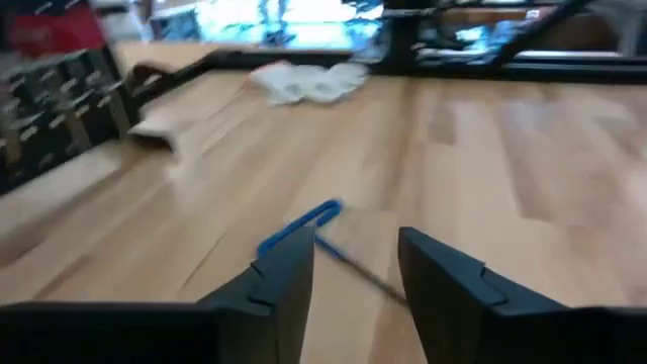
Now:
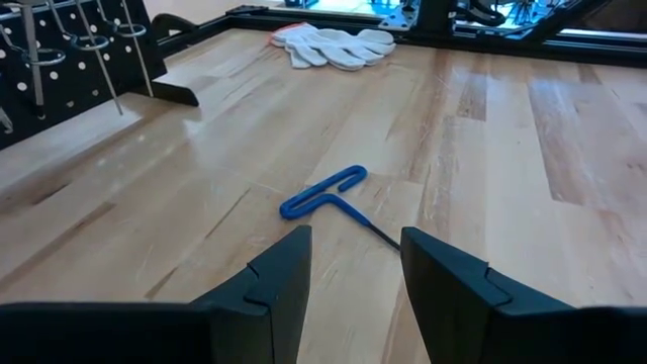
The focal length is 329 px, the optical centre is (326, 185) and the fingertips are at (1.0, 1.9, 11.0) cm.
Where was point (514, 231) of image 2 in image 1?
[486, 253]
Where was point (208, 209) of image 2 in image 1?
[187, 254]
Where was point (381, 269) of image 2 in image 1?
[359, 302]
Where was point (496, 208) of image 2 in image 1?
[468, 232]
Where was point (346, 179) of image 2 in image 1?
[323, 213]
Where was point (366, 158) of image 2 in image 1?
[342, 191]
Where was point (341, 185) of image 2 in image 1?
[318, 220]
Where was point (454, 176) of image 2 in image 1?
[427, 203]
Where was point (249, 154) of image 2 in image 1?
[227, 193]
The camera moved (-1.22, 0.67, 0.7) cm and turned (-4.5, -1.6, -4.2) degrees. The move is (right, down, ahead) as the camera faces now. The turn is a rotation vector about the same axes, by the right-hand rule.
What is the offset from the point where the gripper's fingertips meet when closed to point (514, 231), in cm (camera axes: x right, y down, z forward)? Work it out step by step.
Match in image 1: (486, 253)
Lens distortion: small
Without the rotation = (486, 253) rotated by (4.5, 1.6, 4.2) degrees = (491, 239)
Shift in x = 491 - 514 = -23 px
Pixels from centre = 491 - 326 = 165 px
Depth = (focal length * move right - pixels from centre * move ahead) / shift = (329 * (-1.22) - 165 * 0.7) / (-23) = (-401.38 - 115.5) / (-23) = -516.88 / (-23) = 22.5 cm
Right of the camera = (x - centre x) * depth / focal length = (514 - 326) * 22.5 / 329 = 12.9 cm
Down from the camera = (y - centre y) * depth / focal length = (231 - 185) * 22.5 / 329 = 3.1 cm
From the fingertips = (right, down, depth) - fingertips = (12.9, 3.1, 22.5) - (1.0, 1.9, 11.0) = (11.9, 1.2, 11.5) cm
Between the fingers? no
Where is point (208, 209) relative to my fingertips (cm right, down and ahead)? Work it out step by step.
Match in image 1: (187, 254)
Lens distortion: small, but there's too little parallax to triangulate reliably
Depth: about 23.4 cm
Right of the camera = (x - centre x) * depth / focal length = (208 - 326) * 23.4 / 329 = -8.4 cm
Down from the camera = (y - centre y) * depth / focal length = (209 - 185) * 23.4 / 329 = 1.7 cm
From the fingertips = (right, down, depth) - fingertips = (-8.4, 1.7, 23.4) - (1.0, 1.9, 11.0) = (-9.4, -0.2, 12.4) cm
Between the fingers? no
